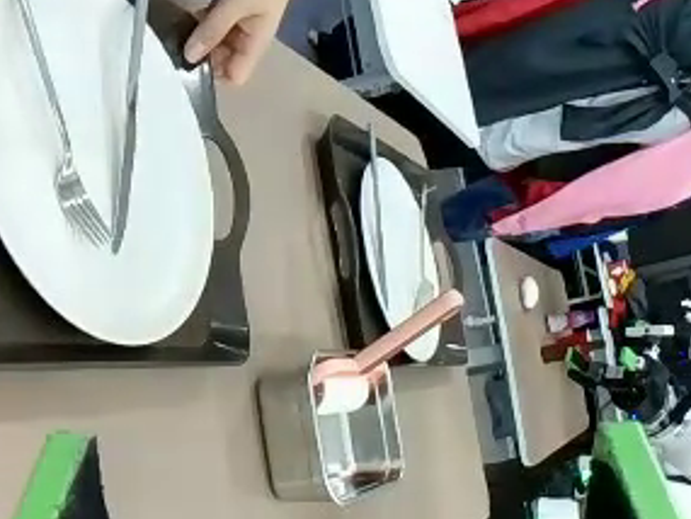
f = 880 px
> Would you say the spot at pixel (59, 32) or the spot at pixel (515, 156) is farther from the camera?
spot at pixel (515, 156)
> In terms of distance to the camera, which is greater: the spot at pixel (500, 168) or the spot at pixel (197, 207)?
spot at pixel (500, 168)
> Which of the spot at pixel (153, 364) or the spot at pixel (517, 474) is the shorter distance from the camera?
spot at pixel (153, 364)
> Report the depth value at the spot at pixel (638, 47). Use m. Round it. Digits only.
2.0
